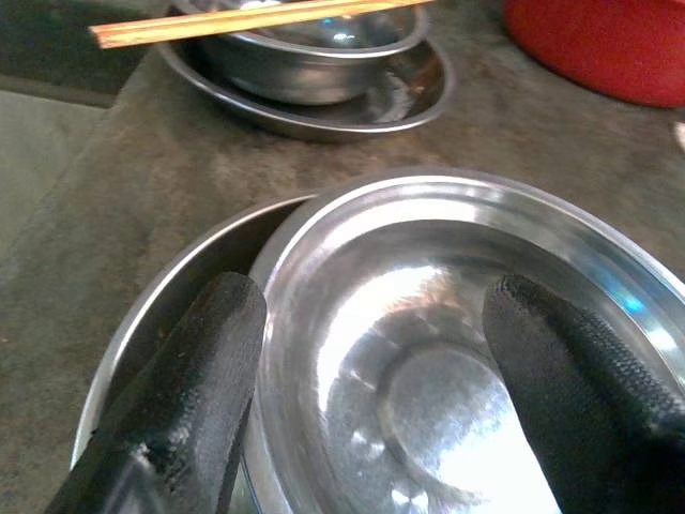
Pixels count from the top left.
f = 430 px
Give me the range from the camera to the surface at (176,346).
70 mm.
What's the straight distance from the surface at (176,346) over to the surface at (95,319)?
Estimated: 101 mm.
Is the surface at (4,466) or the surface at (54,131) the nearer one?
The surface at (4,466).
